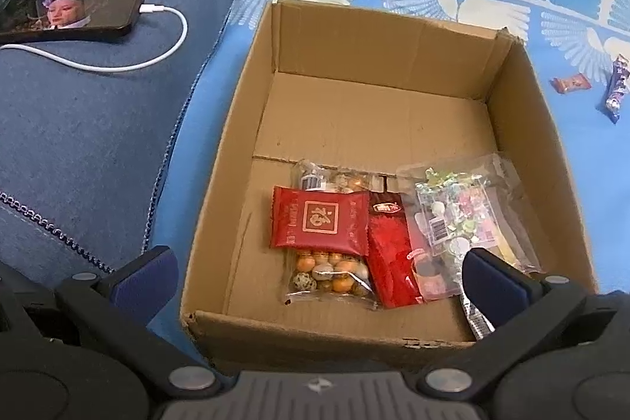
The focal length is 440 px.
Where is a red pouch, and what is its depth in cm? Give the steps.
Pixel: (307, 217)
Edge pixels: (272, 218), (367, 224)
Apparent size = √((367 - 272)² + (224 - 218)²) = 95 px
Actual size ≈ 7.9 cm
Distance from the camera = focal length · actual size / apparent size = 440 · 7.9 / 95 = 36.6 cm
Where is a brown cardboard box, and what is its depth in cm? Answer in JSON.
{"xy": [369, 90], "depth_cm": 51.2}
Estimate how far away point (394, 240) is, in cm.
36.2
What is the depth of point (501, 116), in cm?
47.0
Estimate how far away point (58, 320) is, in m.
0.08
